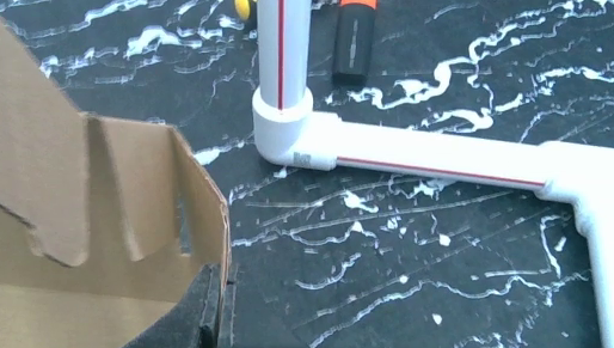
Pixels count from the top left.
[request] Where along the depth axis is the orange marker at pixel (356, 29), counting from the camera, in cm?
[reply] 39.1 centimetres
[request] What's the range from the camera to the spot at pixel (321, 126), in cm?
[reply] 30.7 centimetres
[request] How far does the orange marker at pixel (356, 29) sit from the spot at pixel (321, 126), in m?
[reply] 0.117 metres
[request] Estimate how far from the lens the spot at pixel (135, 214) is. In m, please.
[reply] 0.181 metres
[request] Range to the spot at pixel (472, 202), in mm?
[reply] 318 millimetres
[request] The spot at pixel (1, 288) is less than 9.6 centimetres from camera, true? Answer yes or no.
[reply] no
